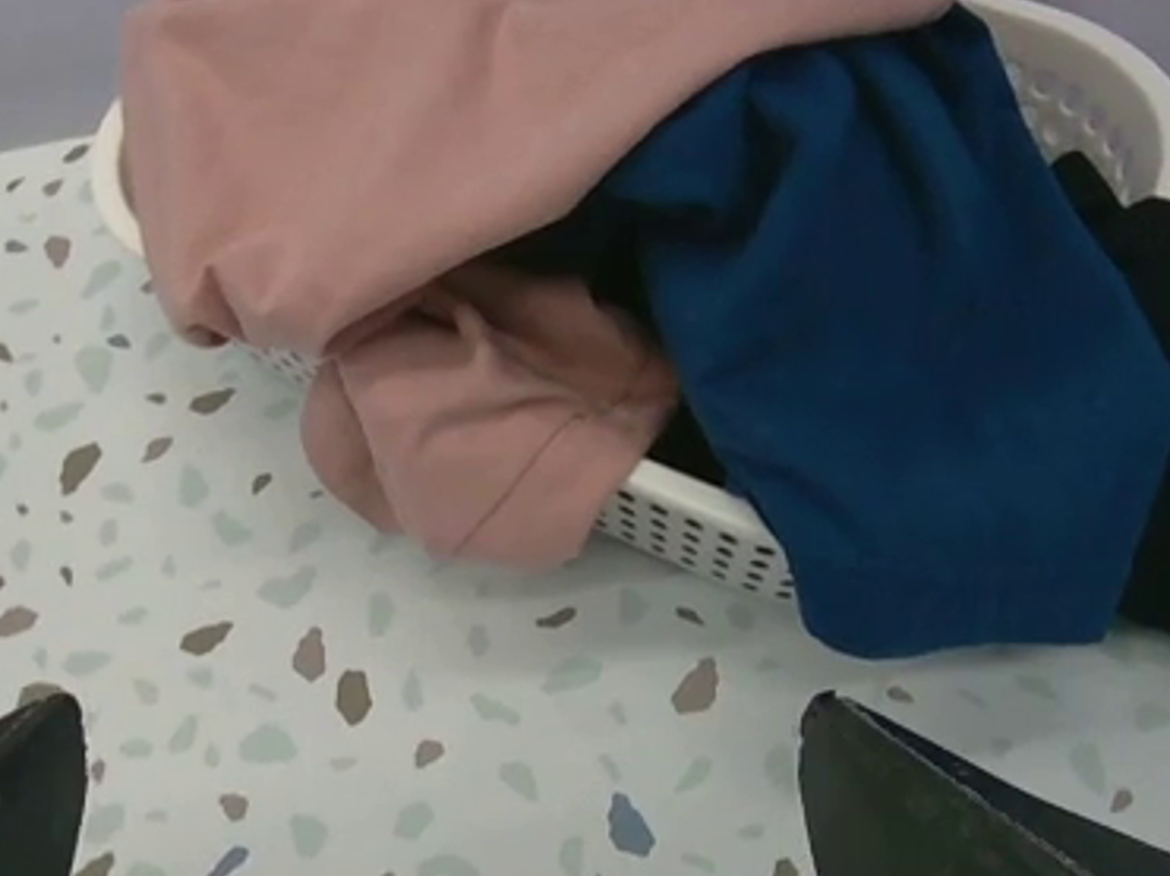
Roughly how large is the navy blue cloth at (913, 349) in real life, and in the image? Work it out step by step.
Actual size ≈ 17.9 cm
Edge pixels: (710, 88), (1117, 610)
Apparent size = sqrt((1117 - 710)^2 + (610 - 88)^2) = 662 px
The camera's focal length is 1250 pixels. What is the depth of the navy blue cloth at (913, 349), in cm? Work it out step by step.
Distance = focal length * actual size / apparent size = 1250 * 17.9 / 662 = 33.8 cm
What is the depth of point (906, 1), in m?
0.329
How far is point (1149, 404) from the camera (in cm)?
32.4
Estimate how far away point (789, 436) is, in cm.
31.5
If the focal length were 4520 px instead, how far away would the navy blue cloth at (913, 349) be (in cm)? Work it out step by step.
Distance = focal length * actual size / apparent size = 4520 * 17.9 / 662 = 122.2 cm
